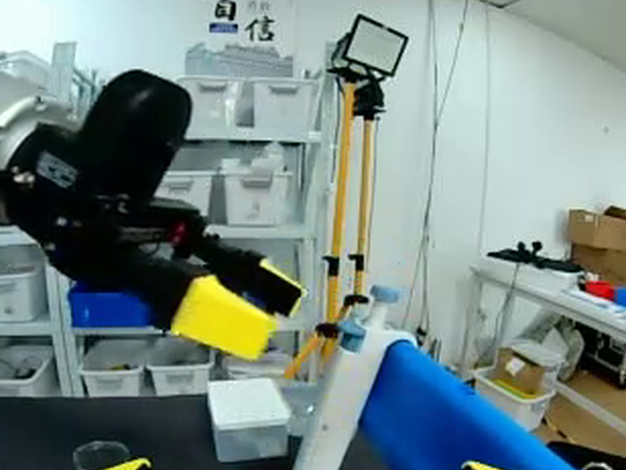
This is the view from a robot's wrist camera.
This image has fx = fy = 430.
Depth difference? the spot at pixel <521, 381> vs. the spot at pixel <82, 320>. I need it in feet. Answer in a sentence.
Relative to the camera, the spot at pixel <521, 381> is deeper than the spot at pixel <82, 320> by 0.9 feet.
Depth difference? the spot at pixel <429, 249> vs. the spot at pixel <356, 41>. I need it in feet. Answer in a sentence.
Relative to the camera, the spot at pixel <429, 249> is deeper than the spot at pixel <356, 41> by 3.7 feet.
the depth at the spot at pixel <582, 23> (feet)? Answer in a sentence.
The spot at pixel <582, 23> sits 8.1 feet from the camera.
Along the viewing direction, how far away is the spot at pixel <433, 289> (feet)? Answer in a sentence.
The spot at pixel <433, 289> is at a depth of 8.9 feet.
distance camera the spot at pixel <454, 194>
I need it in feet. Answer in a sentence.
The distance from the camera to the spot at pixel <454, 194> is 8.8 feet.
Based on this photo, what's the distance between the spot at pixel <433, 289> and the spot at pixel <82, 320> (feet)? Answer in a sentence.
distance from the spot at pixel <433, 289> to the spot at pixel <82, 320> is roughly 6.8 feet
